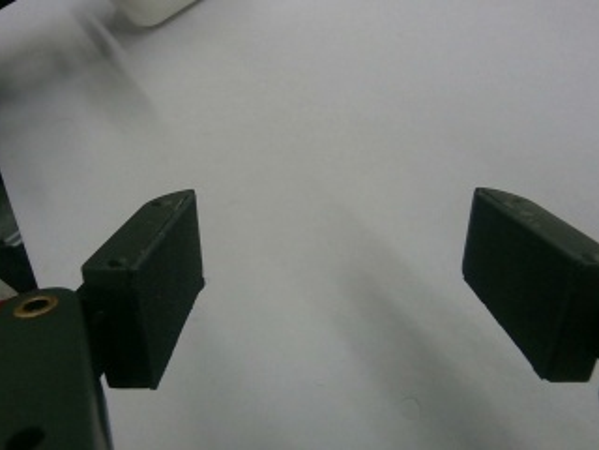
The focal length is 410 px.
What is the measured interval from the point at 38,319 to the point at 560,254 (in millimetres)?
92

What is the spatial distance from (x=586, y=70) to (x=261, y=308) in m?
0.19

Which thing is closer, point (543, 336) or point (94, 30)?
point (543, 336)

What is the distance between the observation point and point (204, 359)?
161 millimetres

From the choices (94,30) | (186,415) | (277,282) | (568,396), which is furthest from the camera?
(94,30)

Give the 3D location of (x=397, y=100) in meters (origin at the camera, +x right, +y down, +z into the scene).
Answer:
(0.052, -0.066, 0.214)

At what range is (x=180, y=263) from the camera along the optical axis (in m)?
0.09

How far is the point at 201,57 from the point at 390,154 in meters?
0.17

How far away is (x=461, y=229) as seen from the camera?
0.16 meters

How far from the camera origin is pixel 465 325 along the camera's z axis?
0.466ft

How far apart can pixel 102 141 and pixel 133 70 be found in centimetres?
7.3

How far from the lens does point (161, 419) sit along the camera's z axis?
153mm

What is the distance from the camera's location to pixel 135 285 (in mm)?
70

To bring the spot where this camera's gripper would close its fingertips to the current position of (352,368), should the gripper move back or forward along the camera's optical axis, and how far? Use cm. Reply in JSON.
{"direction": "forward", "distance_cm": 3.2}

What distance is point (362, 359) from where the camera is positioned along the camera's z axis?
145 mm

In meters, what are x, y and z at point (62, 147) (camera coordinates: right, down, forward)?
(-0.159, -0.052, 0.273)

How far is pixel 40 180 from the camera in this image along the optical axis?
259mm

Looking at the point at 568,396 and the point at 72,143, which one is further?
the point at 72,143

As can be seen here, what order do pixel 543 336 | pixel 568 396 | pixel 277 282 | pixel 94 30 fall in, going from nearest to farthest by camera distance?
pixel 543 336, pixel 568 396, pixel 277 282, pixel 94 30

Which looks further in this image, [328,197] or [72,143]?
[72,143]

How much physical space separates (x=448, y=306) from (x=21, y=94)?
362 mm

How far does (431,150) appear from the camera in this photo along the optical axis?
7.46 inches

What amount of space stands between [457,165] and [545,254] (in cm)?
11.0

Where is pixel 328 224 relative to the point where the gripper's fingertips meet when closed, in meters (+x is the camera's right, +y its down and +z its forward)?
(0.003, -0.009, 0.070)

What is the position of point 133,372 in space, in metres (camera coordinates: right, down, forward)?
(-0.030, 0.027, 0.075)

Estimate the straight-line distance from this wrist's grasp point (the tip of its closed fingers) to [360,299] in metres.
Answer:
0.05

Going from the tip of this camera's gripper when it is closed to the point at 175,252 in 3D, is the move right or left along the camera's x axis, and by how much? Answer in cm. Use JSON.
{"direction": "left", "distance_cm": 3.7}
